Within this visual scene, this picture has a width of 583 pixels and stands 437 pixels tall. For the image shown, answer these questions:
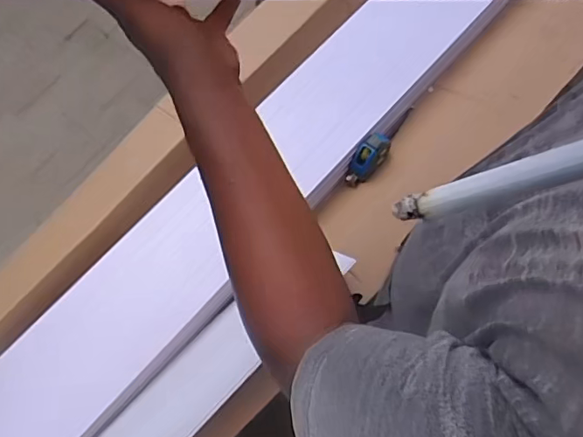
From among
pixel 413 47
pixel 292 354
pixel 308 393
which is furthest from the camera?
pixel 413 47

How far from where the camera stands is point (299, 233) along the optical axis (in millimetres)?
442

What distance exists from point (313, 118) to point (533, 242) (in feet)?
2.742

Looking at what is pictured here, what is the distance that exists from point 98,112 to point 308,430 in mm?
1657

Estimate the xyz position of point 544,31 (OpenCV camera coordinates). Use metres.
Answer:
(0.558, -0.412, 1.143)

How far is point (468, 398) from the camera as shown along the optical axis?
0.223 m

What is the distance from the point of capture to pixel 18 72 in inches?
69.58

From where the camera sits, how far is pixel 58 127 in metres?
1.765

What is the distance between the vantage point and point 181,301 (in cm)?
101.2

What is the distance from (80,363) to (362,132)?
27.88 inches

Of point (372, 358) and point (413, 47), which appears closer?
point (372, 358)

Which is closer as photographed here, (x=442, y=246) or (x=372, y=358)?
(x=372, y=358)

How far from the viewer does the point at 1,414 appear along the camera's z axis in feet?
3.037

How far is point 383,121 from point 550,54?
0.416 meters

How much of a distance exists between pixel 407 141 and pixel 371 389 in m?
0.912

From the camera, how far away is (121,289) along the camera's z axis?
995mm

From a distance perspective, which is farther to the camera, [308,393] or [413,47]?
[413,47]

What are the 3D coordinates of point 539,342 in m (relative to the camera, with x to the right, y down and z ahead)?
(0.100, 0.050, 0.210)

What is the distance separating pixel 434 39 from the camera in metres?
1.104

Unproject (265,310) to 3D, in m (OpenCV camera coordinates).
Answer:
(-0.021, 0.074, 0.416)

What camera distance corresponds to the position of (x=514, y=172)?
0.385ft

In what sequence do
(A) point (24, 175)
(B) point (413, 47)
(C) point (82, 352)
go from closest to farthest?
(C) point (82, 352)
(B) point (413, 47)
(A) point (24, 175)

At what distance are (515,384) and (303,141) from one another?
0.882 m
